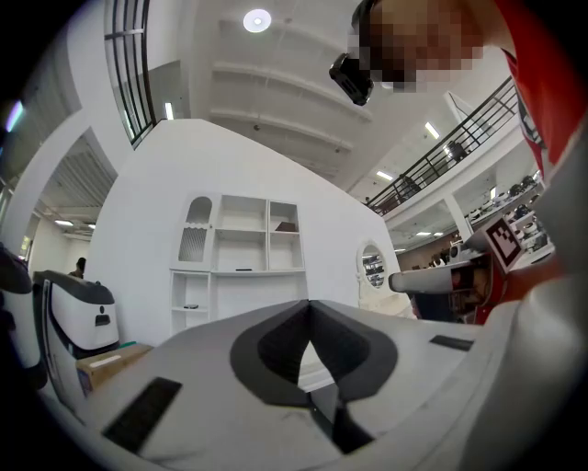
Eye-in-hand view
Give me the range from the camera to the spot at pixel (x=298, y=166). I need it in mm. 1923 millimetres
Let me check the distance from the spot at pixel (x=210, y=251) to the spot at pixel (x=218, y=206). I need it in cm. 37.4 centimetres
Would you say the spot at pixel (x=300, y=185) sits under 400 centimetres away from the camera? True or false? True
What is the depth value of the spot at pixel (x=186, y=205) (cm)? 91.2 centimetres
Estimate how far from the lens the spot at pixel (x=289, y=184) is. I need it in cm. 171.2 centimetres
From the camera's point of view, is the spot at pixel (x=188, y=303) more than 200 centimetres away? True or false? False
